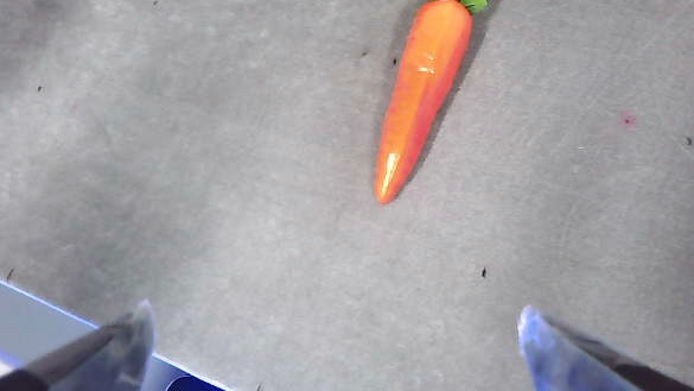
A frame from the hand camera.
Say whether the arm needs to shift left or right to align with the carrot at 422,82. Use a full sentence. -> Relative to the gripper, the carrot at 422,82 is on the right.
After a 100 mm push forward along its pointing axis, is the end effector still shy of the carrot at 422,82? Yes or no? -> Yes
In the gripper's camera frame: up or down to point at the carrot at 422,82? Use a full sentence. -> In the camera picture, the vertical way to aim at the carrot at 422,82 is up.
